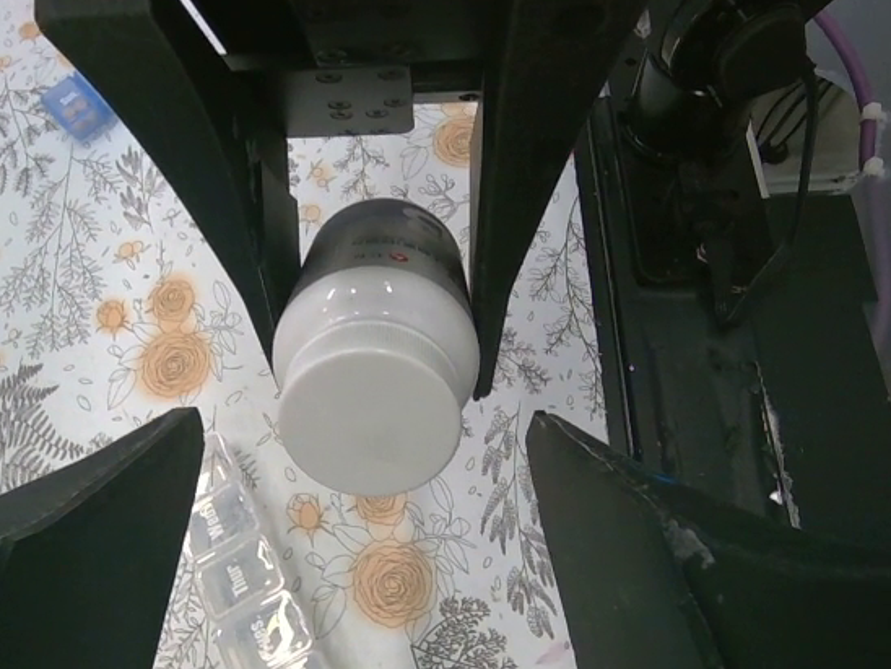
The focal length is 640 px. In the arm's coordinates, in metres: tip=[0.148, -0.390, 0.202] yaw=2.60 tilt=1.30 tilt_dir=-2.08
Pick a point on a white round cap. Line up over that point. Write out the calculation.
White round cap: at (371, 425)
Going straight down, the gripper lands at: (365, 426)
Error right in the picture ≈ 0.003 m
Error up in the picture ≈ -0.005 m
Picture right, in the arm's axes = (cos(yaw), sin(yaw)) = (cos(2.60), sin(2.60)) = (-0.857, 0.516)
Picture up, in the arm's axes = (-sin(yaw), cos(yaw)) = (-0.516, -0.857)
Move = error right × picture right + error up × picture up = 0.003 × (-0.857, 0.516) + (-0.005) × (-0.516, -0.857) = (0.000, 0.006) m
Target = tip + move = (0.148, -0.390) + (0.000, 0.006) = (0.148, -0.384) m
Length of the move = √(0.000² + 0.006²) = 0.006 m
Already lined up (within 0.02 m)? 0.006 < 0.02, so yes
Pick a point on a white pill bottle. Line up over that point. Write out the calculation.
White pill bottle: at (374, 350)
Going straight down, the gripper lands at: (365, 426)
Error right in the picture ≈ 0.006 m
Error up in the picture ≈ 0.006 m
Picture right, in the arm's axes = (cos(yaw), sin(yaw)) = (cos(2.60), sin(2.60)) = (-0.857, 0.516)
Picture up, in the arm's axes = (-sin(yaw), cos(yaw)) = (-0.516, -0.857)
Move = error right × picture right + error up × picture up = 0.006 × (-0.857, 0.516) + 0.006 × (-0.516, -0.857) = (-0.008, -0.002) m
Target = tip + move = (0.148, -0.390) + (-0.008, -0.002) = (0.140, -0.392) m
Length of the move = √((-0.008)² + (-0.002)²) = 0.008 m
Already lined up (within 0.02 m)? 0.008 < 0.02, so yes
